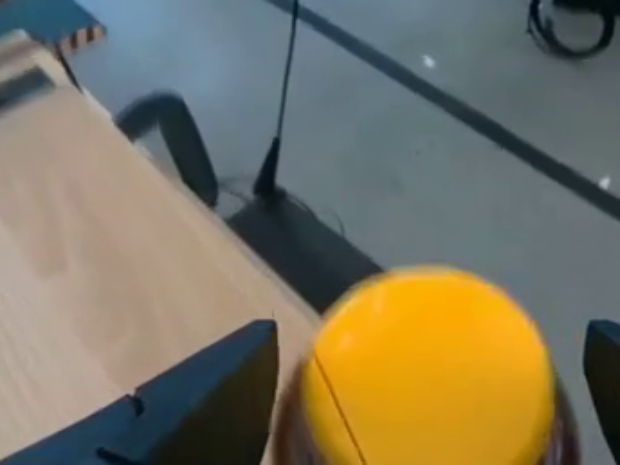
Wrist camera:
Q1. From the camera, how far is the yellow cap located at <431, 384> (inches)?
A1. about 3.6in

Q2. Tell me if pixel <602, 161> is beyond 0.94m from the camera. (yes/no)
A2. yes

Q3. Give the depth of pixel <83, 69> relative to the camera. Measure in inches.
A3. about 83.0in

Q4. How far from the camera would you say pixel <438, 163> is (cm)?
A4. about 162.8cm

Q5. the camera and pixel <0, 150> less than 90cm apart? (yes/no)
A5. yes

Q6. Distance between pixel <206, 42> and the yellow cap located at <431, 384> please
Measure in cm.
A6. about 217.8cm

